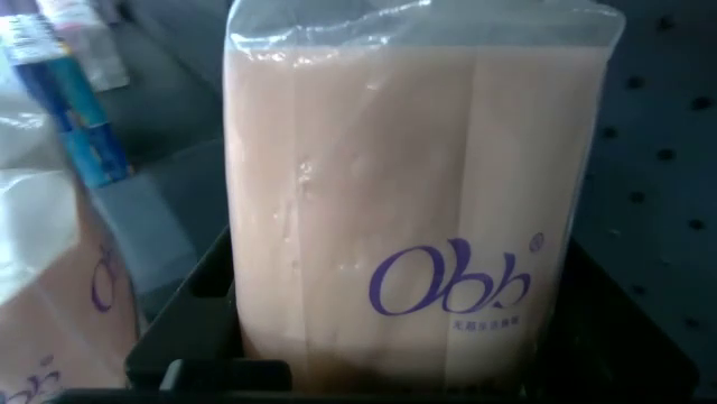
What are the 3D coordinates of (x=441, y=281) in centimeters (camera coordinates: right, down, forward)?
(1.5, 1.5, 6.7)

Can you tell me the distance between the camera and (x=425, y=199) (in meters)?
0.061

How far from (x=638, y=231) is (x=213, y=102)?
1.890 ft

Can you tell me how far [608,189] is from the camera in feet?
0.678

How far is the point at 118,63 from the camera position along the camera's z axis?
0.605 m

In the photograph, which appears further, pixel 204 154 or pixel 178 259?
pixel 204 154

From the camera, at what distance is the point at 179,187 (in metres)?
0.438

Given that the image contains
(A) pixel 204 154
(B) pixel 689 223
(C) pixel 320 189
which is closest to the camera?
(C) pixel 320 189

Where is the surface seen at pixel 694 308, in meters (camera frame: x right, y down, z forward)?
(0.177, 0.056, 0.193)

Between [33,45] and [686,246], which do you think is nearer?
[686,246]

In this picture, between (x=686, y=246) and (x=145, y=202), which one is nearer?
(x=686, y=246)

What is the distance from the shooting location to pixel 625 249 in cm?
20.9

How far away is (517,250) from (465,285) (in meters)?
0.011

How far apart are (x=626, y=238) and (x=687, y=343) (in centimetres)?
6.3

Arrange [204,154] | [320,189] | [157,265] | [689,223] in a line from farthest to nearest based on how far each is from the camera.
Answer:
[204,154]
[157,265]
[689,223]
[320,189]

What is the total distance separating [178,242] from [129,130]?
0.264 metres

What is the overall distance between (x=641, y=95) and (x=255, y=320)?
0.684ft

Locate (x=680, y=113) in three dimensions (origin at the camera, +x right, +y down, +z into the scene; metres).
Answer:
(0.152, -0.041, 0.172)

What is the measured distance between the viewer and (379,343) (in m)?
0.071

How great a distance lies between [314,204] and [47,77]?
41.8 cm

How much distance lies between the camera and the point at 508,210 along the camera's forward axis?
2.47 inches

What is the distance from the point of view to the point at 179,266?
0.347 m

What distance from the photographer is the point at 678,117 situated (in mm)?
173
